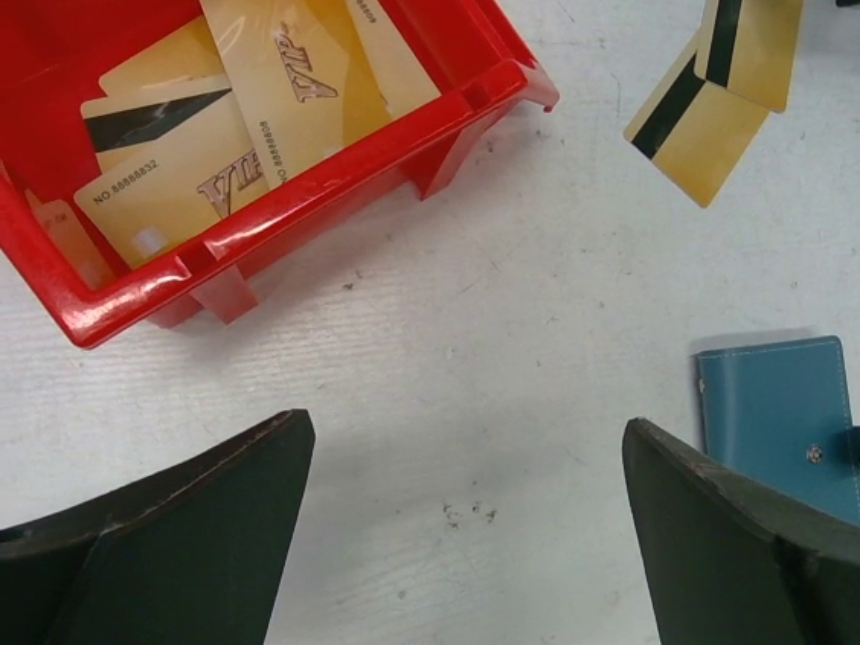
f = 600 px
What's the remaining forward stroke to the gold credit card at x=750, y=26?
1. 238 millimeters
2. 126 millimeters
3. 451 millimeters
1
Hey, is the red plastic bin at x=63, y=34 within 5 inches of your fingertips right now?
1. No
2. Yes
1
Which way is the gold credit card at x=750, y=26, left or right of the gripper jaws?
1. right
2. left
1
